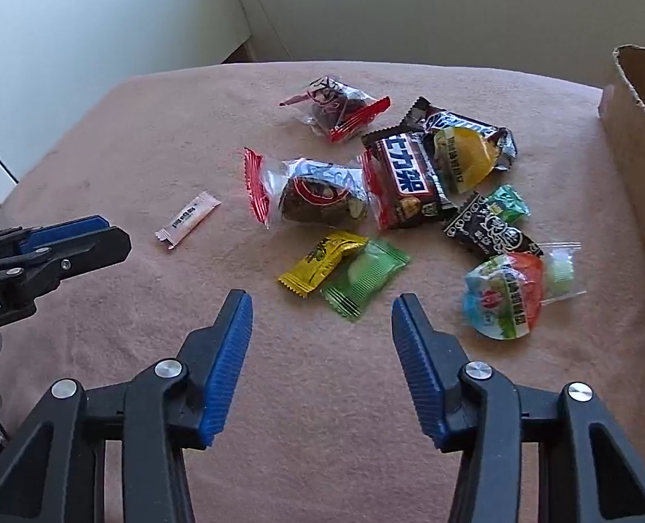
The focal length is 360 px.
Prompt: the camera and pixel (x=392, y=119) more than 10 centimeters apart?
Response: Yes.

